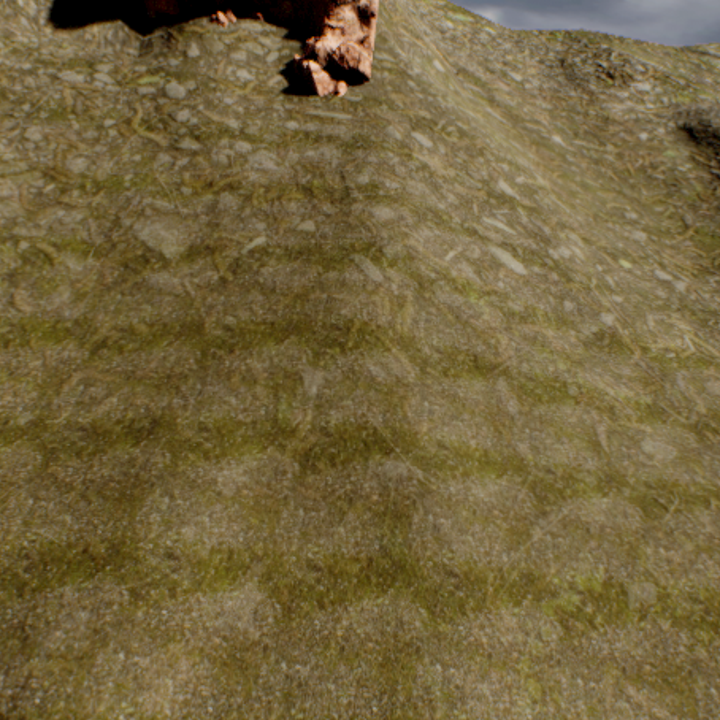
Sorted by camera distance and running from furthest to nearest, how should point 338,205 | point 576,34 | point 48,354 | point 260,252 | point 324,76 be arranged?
point 576,34 > point 324,76 > point 338,205 > point 260,252 > point 48,354

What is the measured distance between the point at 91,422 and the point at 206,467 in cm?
330

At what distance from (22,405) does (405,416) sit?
31.7 ft

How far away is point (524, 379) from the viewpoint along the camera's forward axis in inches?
599

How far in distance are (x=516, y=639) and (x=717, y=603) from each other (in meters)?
5.35

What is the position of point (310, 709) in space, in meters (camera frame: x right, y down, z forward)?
(-0.91, 6.48, 9.10)

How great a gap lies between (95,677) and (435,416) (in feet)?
29.9

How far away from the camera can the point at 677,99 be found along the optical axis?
119 ft

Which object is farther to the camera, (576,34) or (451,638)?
(576,34)

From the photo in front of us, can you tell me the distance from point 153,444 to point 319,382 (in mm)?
4315

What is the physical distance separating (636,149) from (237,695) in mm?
33998

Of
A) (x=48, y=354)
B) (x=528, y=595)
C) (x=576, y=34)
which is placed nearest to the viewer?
(x=528, y=595)

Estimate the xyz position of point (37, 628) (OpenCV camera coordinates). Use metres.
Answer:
(-6.20, 5.20, 9.73)

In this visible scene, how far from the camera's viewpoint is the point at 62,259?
52.7 feet

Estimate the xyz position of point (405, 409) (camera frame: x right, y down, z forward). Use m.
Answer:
(1.20, 1.34, 13.25)

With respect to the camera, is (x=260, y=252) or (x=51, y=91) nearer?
(x=260, y=252)

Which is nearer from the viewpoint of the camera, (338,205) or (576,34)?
(338,205)

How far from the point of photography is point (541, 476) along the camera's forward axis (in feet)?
43.1

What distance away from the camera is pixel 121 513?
1119 cm

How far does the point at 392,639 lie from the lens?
32.6 feet

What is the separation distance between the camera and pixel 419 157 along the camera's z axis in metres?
20.4

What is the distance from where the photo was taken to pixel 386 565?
10.9 meters

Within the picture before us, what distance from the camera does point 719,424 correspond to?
623 inches
